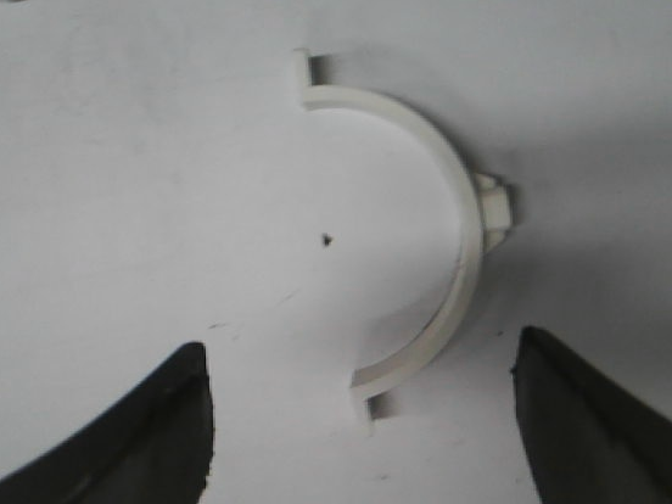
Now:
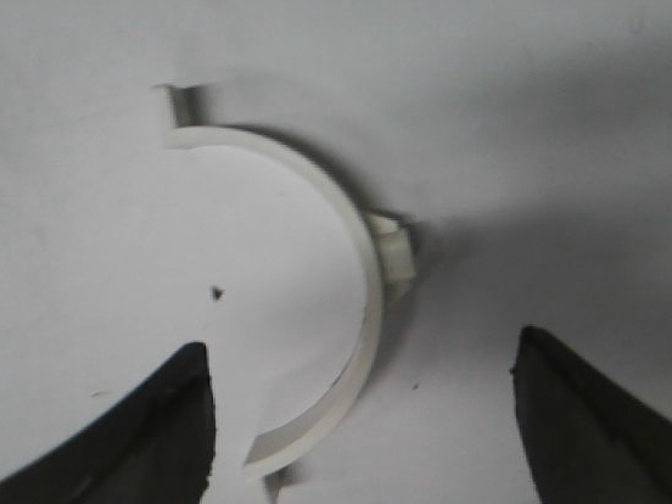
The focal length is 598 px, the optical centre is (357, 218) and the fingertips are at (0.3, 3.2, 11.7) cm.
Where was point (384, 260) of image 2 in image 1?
[484, 211]
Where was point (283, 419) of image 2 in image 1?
[381, 354]
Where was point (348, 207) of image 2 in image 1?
[456, 164]
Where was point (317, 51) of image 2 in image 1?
[430, 31]
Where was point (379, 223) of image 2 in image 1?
[481, 180]
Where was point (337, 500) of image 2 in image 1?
[427, 431]
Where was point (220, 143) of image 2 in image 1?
[344, 104]
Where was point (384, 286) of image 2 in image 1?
[483, 233]
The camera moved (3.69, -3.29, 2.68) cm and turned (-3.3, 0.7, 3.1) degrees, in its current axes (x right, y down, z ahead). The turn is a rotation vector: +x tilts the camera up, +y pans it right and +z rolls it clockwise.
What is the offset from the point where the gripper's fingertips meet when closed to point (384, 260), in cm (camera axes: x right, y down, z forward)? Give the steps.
Match in image 1: (484, 211)
Lens distortion: small
Corrected for the turn = (484, 211) rotated by (3.3, -0.7, -3.1) degrees = (475, 170)
Parallax in x = 475 - 384 = 91 px
Pixels from centre = 475 - 357 = 118 px
Depth = (focal length * move right - pixels from centre * move ahead) / parallax = (598 * 3.69 - 118 * 2.68) / 91 = (2206.62 - 316.24) / 91 = 1890.38 / 91 = 20.8 cm
Right of the camera = (x - centre x) * depth / focal length = (384 - 357) * 20.8 / 598 = 0.9 cm
Down from the camera = (y - centre y) * depth / focal length = (260 - 218) * 20.8 / 598 = 1.5 cm
Offset = (right, down, depth) - fingertips = (0.9, 1.5, 20.8) - (0.3, 3.2, 11.7) = (0.6, -1.7, 9.1) cm
Between the fingers? no
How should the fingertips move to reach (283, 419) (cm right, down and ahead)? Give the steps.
Match in image 1: (381, 354)
Lens distortion: small
Corrected for the turn = (381, 354) rotated by (3.3, -0.7, -3.1) degrees = (380, 317)
Parallax in y = 317 - 419 = -102 px
Pixels from centre = 317 - 218 = 99 px
Depth = (focal length * move down - pixels from centre * move ahead) / parallax = (598 * (-3.29) - 99 * 2.68) / (-102) = (-1967.42 - 265.32) / (-102) = -2232.74 / (-102) = 21.9 cm
Right of the camera = (x - centre x) * depth / focal length = (283 - 357) * 21.9 / 598 = -2.7 cm
Down from the camera = (y - centre y) * depth / focal length = (419 - 218) * 21.9 / 598 = 7.4 cm
Offset = (right, down, depth) - fingertips = (-2.7, 7.4, 21.9) - (0.3, 3.2, 11.7) = (-3.0, 4.2, 10.2) cm
Between the fingers? no
